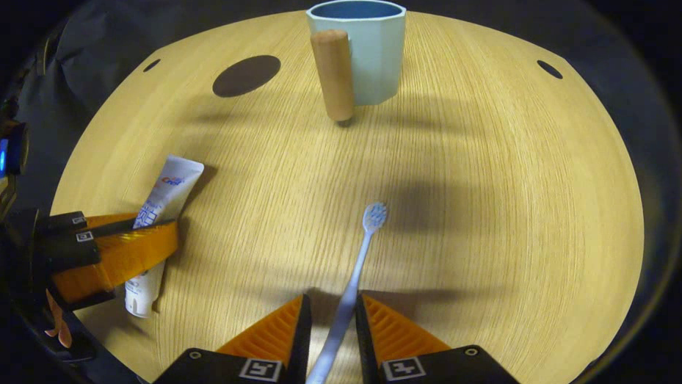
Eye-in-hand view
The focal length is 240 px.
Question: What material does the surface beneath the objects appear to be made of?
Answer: The surface appears to be made of light-coloured wood or a wood-grain laminate.

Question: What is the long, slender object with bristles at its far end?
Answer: A toothbrush

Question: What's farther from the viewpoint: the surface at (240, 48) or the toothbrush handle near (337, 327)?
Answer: The surface at (240, 48)

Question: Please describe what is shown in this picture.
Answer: The picture shows a light wood-grain table bearing a pale blue mug, a toothbrush and a white tube, with orange-and-black gripper fingers at the bottom and on the left.

